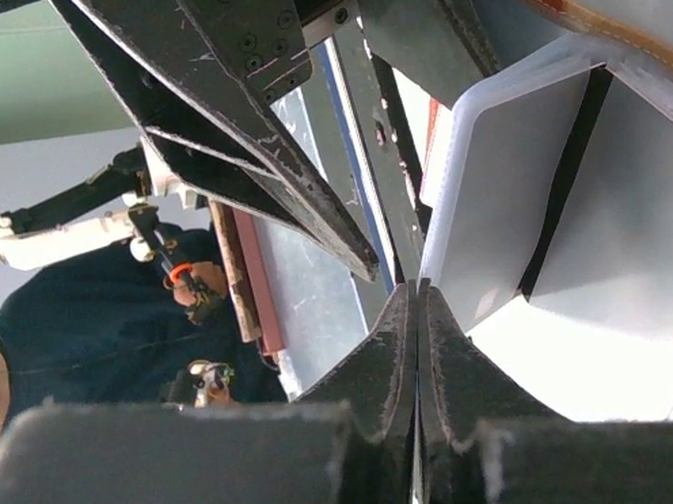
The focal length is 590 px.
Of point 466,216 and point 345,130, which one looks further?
point 345,130

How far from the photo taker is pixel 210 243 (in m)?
1.195

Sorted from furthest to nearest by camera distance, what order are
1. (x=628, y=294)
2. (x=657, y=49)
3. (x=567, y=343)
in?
1. (x=567, y=343)
2. (x=628, y=294)
3. (x=657, y=49)

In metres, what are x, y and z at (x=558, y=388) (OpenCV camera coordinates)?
(0.082, 0.050, 0.207)

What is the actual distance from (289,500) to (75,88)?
1.972m

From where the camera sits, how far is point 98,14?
131 mm

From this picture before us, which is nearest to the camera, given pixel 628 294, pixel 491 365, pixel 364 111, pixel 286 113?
pixel 491 365

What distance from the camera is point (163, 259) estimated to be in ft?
3.795

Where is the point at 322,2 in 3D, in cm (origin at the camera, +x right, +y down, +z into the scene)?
(-0.5, -8.5, 19.9)

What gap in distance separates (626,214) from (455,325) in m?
0.068

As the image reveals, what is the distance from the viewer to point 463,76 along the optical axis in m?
0.166

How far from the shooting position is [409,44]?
0.595 ft

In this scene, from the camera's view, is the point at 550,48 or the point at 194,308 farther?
the point at 194,308

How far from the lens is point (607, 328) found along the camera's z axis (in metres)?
0.168

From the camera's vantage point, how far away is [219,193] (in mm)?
190

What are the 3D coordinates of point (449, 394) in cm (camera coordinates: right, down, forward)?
(1.6, 2.0, 8.0)

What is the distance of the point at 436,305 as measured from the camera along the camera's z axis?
12.6 cm

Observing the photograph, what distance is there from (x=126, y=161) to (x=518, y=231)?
3.221 ft

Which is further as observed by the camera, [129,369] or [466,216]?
[129,369]

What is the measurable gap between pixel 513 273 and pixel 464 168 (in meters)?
0.068

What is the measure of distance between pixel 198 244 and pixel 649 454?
3.886ft

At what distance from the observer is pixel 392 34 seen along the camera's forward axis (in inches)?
7.34
